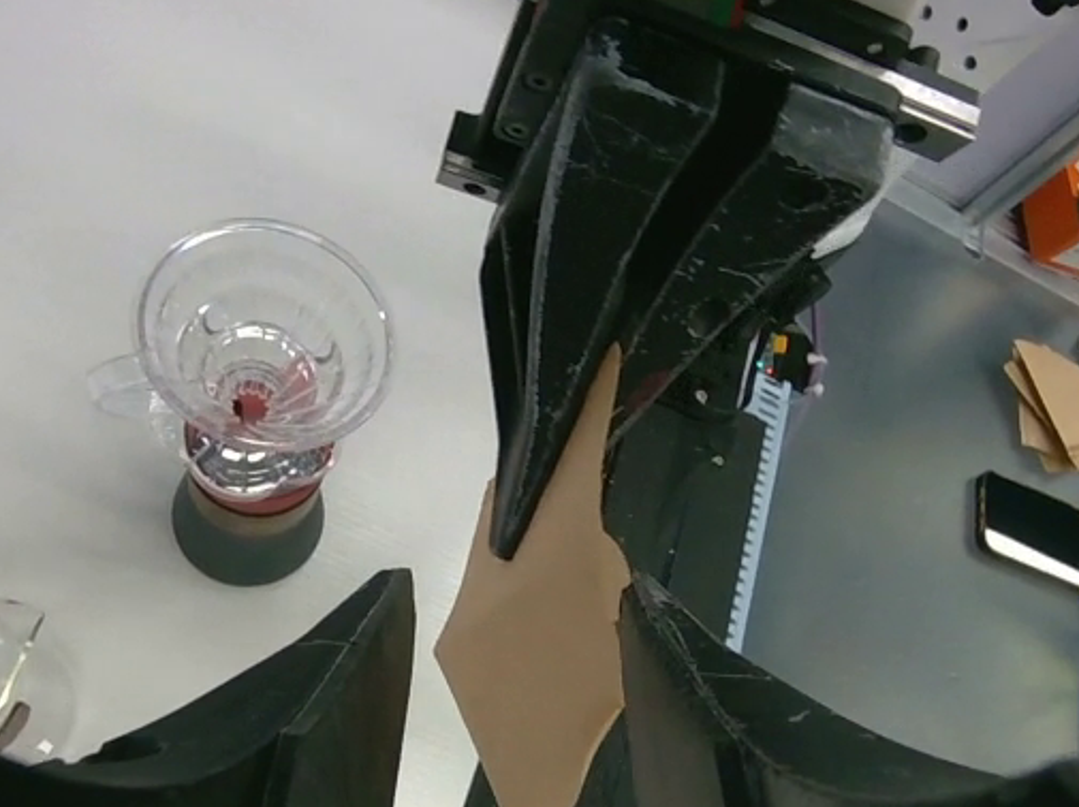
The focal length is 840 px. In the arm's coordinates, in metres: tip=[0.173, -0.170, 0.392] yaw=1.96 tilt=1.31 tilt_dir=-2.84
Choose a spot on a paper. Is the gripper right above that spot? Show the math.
Paper: pixel (526, 650)
Going straight down, the gripper lands at: (330, 780)
Gap right in the picture ≈ 0.019 m
Gap up in the picture ≈ 0.003 m
Picture right, in the arm's axes = (cos(yaw), sin(yaw)) = (cos(1.96), sin(1.96)) = (-0.379, 0.925)
Picture up, in the arm's axes = (-sin(yaw), cos(yaw)) = (-0.925, -0.379)
Move = gap right × picture right + gap up × picture up = 0.019 × (-0.379, 0.925) + 0.003 × (-0.925, -0.379) = (-0.010, 0.016) m
Target = tip + move = (0.173, -0.170) + (-0.010, 0.016) = (0.163, -0.154) m
Distance to move = √((-0.010)² + 0.016²) = 0.019 m
Lined up (within 0.02 m)? 0.019 < 0.02, so yes
